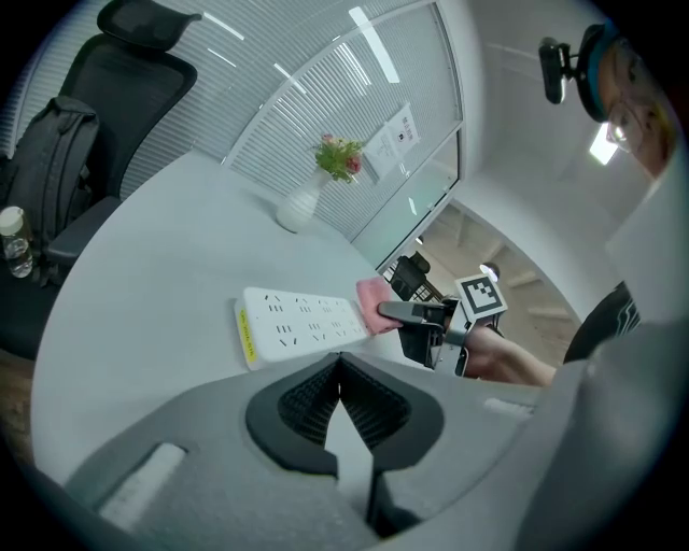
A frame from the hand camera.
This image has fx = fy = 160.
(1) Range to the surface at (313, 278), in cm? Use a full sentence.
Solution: The distance between the lens and the surface at (313, 278) is 35.3 centimetres.
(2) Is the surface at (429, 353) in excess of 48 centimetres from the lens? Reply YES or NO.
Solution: NO
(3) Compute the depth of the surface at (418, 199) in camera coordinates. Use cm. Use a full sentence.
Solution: The distance from the camera to the surface at (418, 199) is 173.7 centimetres.
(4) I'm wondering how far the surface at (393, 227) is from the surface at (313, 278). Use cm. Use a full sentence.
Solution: The distance from the surface at (313, 278) to the surface at (393, 227) is 166.5 centimetres.
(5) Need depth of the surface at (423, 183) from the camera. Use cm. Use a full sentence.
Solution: The surface at (423, 183) lies at roughly 159.1 centimetres from the camera.
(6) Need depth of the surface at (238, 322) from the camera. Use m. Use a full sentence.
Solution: The depth of the surface at (238, 322) is 0.139 metres.
